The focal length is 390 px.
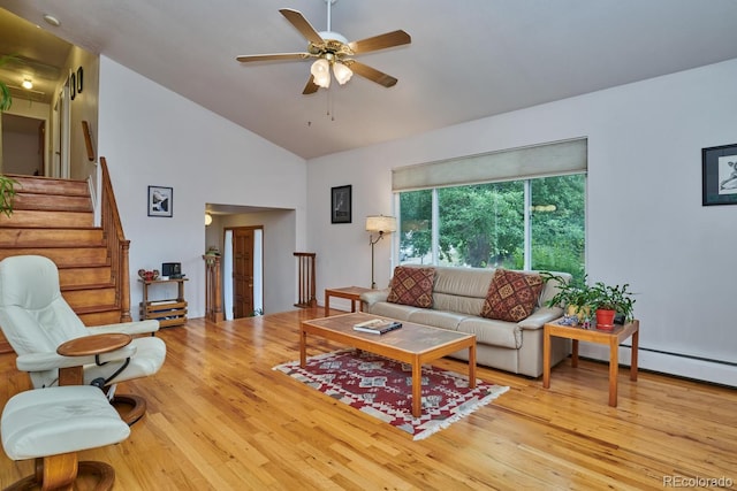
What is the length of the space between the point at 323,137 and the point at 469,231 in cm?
274

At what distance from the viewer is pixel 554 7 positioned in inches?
117

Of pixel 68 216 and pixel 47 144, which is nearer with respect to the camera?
pixel 68 216

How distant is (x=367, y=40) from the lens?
8.45 feet

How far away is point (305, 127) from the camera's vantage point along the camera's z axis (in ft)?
19.3

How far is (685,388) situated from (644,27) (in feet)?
9.46

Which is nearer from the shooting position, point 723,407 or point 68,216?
point 723,407

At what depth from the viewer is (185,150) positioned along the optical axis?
586cm

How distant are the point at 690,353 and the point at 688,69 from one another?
243 centimetres

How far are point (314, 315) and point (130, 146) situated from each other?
354 centimetres

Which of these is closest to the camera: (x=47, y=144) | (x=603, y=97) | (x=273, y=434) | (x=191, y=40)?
(x=273, y=434)

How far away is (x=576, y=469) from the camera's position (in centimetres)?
206

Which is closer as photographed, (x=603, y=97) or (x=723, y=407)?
(x=723, y=407)

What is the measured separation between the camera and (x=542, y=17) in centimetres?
310

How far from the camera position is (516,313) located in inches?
143

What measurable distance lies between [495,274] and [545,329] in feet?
3.19

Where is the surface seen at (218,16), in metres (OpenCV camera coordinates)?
(-1.52, -2.32, 3.95)

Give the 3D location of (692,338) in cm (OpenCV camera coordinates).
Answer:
(278, 80, 335)

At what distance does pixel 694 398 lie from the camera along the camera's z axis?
117 inches

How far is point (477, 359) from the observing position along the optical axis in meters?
3.72

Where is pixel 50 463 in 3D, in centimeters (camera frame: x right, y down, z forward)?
(-140, 97, 172)

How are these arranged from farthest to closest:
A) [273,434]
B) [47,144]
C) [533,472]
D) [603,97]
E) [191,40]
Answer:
1. [47,144]
2. [191,40]
3. [603,97]
4. [273,434]
5. [533,472]

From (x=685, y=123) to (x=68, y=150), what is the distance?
899cm
